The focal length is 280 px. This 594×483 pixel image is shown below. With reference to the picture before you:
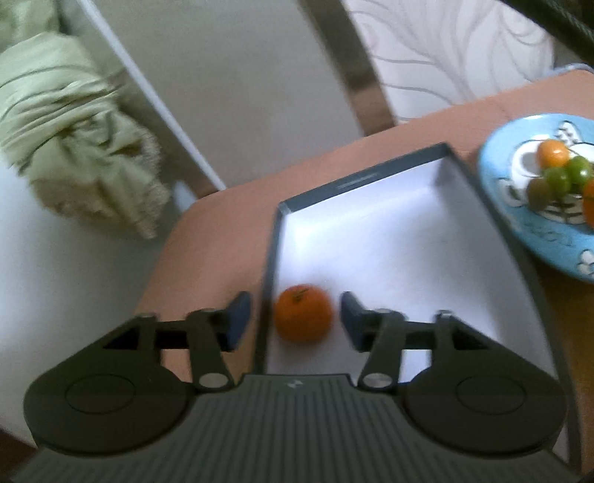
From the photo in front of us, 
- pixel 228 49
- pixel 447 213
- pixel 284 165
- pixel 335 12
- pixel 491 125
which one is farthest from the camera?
pixel 284 165

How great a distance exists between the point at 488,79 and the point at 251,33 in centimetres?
42.2

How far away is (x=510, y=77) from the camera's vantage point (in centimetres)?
34.7

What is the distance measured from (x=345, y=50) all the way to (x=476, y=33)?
0.26 metres

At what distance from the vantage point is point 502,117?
25.4 cm

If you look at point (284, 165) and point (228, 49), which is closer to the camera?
point (228, 49)

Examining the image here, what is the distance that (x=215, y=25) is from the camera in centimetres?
31.1

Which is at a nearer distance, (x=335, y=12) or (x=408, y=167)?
(x=408, y=167)

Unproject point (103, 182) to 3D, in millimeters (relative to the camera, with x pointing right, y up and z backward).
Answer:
(-316, 84, -370)

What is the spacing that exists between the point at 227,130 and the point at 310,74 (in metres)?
0.17

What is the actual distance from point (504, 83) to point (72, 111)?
75.7 cm

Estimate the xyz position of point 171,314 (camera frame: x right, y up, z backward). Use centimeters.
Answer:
(-15.0, -9.8, -30.1)

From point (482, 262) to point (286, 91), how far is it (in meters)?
0.36

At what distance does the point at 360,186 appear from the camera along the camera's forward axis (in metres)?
0.25

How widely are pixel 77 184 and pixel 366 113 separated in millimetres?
459

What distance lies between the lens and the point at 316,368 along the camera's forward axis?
17.1 centimetres

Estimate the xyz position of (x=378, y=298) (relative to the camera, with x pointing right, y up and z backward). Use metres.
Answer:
(0.059, -0.047, -0.192)

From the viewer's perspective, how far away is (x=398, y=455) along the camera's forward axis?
37 millimetres

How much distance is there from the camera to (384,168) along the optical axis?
23.4 centimetres

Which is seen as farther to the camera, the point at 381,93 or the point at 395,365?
the point at 381,93

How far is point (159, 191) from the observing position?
0.45 meters

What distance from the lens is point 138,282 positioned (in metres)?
0.54

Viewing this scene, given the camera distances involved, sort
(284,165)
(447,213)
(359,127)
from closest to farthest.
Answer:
(447,213), (359,127), (284,165)
